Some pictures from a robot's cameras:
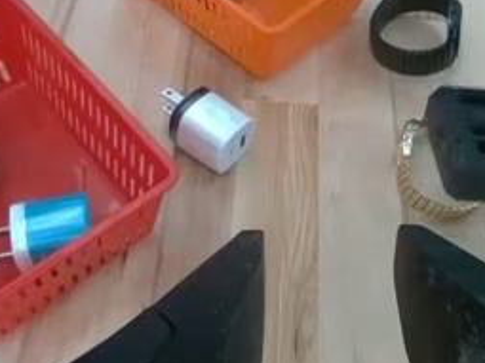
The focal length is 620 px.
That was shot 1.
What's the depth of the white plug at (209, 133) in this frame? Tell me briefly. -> About 30.9 cm.
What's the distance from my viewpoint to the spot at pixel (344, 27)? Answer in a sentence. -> The camera is 38.9 cm from the spot at pixel (344, 27).
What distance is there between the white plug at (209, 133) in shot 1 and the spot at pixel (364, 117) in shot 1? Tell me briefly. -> Best guess: 9.7 cm.
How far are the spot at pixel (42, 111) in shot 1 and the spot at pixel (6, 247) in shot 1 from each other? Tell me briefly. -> Best guess: 8.2 cm.
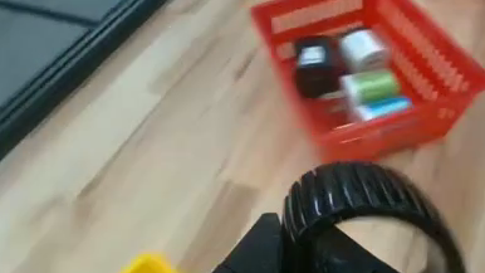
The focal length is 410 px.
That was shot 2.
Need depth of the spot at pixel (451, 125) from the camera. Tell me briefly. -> Estimated at 26.2 cm.
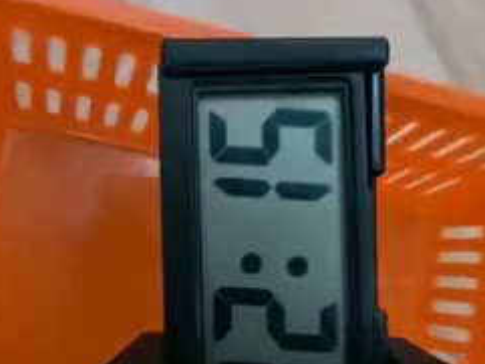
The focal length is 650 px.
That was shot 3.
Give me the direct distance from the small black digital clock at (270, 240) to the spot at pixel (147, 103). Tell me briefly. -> roughly 6.5 cm
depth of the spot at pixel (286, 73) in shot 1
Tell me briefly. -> Close to 36.8 cm.
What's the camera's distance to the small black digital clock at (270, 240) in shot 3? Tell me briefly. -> 9.5 cm from the camera.
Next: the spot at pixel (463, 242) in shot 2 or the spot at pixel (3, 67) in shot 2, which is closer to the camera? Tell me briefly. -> The spot at pixel (463, 242) in shot 2, I think.
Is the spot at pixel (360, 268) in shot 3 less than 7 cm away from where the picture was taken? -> no
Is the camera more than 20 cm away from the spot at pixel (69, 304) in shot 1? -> yes
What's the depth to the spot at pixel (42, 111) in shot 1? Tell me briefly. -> Looks like 34.4 cm.
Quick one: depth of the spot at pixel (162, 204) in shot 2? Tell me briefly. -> 28.9 cm, roughly.
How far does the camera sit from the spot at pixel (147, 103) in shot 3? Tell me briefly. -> 14.9 cm.
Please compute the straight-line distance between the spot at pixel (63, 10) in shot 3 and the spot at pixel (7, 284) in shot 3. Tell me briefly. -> 7.5 cm
